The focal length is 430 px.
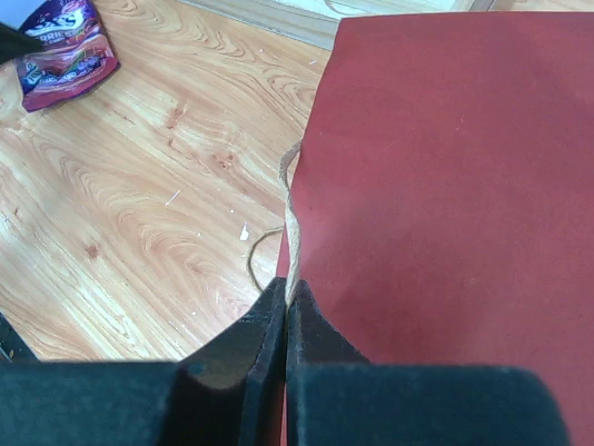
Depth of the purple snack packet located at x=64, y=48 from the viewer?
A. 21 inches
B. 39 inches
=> A
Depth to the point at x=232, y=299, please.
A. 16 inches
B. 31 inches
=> A
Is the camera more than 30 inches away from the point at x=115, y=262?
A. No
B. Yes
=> A
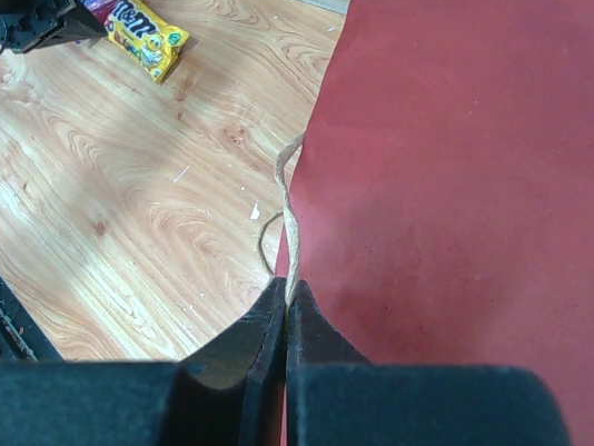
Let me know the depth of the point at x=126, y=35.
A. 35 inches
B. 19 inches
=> B
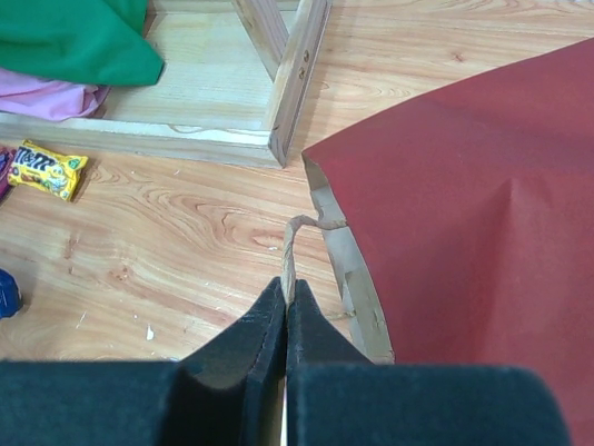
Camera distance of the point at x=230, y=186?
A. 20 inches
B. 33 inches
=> A
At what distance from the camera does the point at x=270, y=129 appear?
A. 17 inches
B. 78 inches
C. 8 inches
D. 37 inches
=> A
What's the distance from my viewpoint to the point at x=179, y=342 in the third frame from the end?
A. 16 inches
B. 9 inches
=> A
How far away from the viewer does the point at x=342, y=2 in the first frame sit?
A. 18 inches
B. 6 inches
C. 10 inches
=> A
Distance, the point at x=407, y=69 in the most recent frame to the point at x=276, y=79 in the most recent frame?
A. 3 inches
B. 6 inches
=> B
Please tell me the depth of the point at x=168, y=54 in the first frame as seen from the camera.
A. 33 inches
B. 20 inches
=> B
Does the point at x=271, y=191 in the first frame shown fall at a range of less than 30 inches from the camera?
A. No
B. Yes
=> B
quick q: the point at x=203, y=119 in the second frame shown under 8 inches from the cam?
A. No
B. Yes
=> A
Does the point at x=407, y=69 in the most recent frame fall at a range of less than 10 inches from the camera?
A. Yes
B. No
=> B
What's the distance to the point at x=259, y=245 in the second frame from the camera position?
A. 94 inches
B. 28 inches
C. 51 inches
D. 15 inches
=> D
